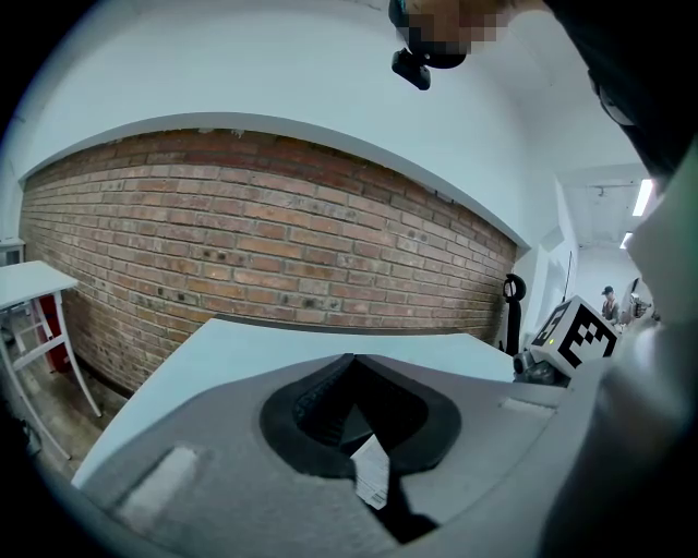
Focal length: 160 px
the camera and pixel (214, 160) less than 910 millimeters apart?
yep
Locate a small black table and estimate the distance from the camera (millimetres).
I don't see a small black table.
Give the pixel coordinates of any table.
(273, 338)
